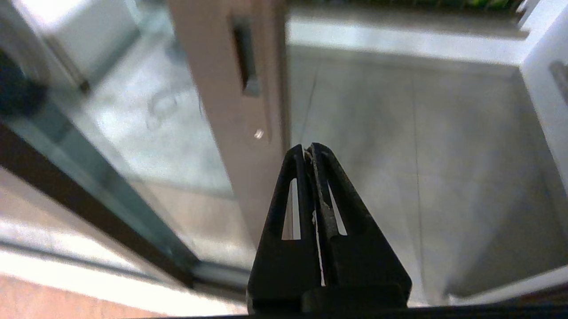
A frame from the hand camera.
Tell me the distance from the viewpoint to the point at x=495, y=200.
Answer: Estimated at 49.2 in.
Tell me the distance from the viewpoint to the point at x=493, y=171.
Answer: Estimated at 52.1 in.
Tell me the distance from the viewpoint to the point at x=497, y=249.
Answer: Estimated at 45.1 in.
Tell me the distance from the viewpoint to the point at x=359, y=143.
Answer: Estimated at 58.0 in.
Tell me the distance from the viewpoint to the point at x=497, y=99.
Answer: Estimated at 60.0 in.
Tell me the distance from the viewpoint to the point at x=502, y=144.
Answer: Estimated at 54.7 in.
